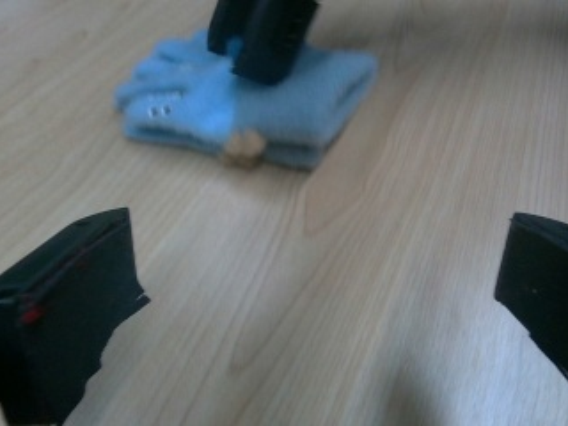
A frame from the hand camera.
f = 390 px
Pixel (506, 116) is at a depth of 19.6 cm.
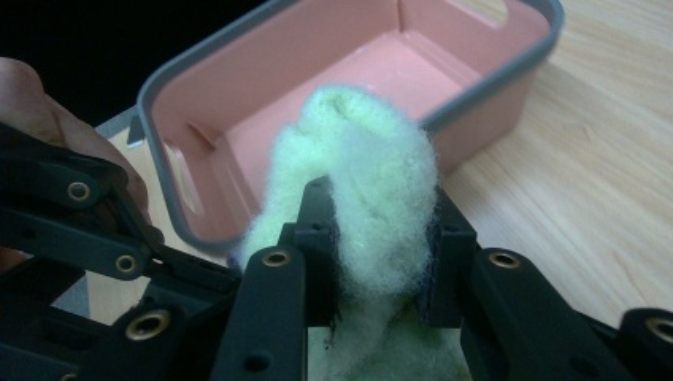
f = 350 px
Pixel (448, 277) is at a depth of 7.7 cm.
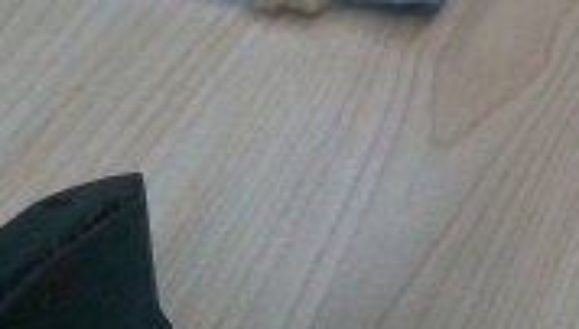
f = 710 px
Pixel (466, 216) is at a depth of 12.8 cm.
